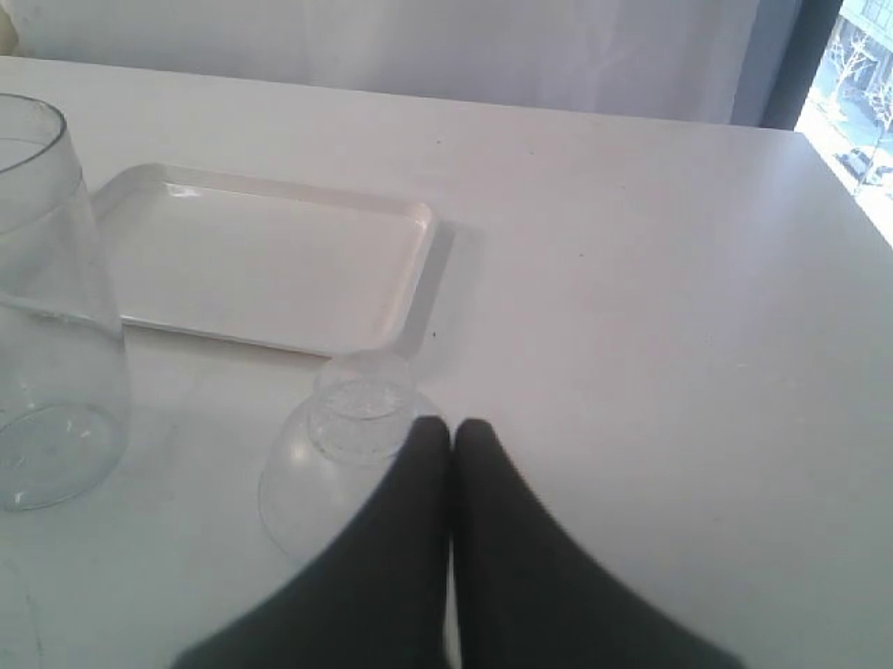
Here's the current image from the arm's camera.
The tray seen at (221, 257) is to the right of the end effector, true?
No
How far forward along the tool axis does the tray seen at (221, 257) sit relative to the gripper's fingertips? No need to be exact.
It's 34 cm.
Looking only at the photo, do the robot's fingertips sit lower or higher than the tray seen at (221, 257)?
The robot's fingertips are lower in the photo.
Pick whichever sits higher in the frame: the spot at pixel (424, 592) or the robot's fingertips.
In the frame, the robot's fingertips appear higher than the spot at pixel (424, 592).
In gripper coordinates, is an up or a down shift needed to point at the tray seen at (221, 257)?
Move the gripper down.
